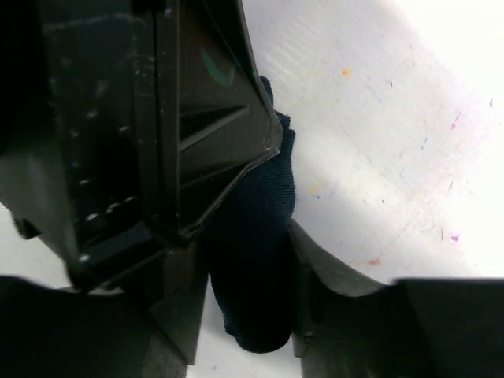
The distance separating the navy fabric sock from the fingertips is 25 millimeters.
